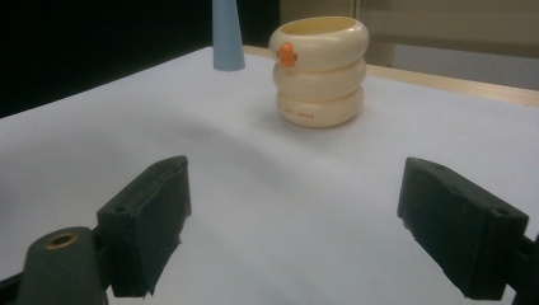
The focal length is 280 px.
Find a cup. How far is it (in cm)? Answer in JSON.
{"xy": [319, 45], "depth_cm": 25.6}
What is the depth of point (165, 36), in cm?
83.1
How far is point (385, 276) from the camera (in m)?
0.17
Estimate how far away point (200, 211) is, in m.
0.23
